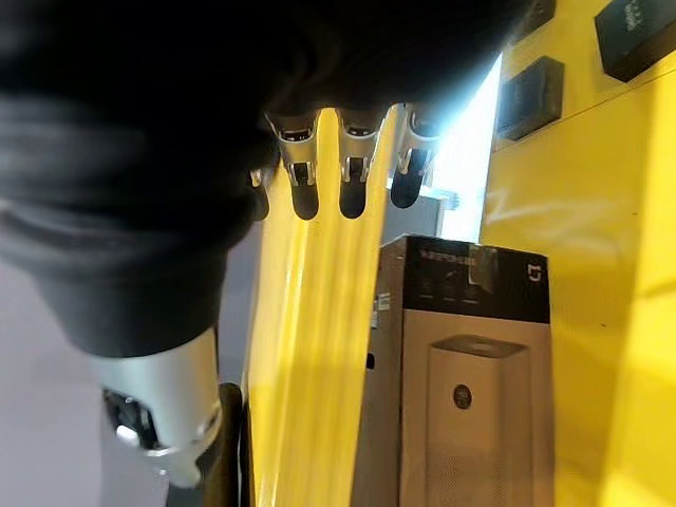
Depth reading at the surface at (494, 388), in cm? Use a full sentence.
The distance from the camera to the surface at (494, 388) is 46.4 cm.
How much extra depth does the surface at (499, 196) have over the surface at (128, 265), in cm? Use a full sentence.
From the camera, the surface at (499, 196) is more distant than the surface at (128, 265) by 55.0 cm.
Range to the surface at (642, 128), in cm? Use a full sentence.
The distance from the camera to the surface at (642, 128) is 39.8 cm.
How far away does the surface at (294, 467) sit from the point where this was shot, in cm? Use a full sentence.
From where the picture was taken, the surface at (294, 467) is about 20.4 cm away.
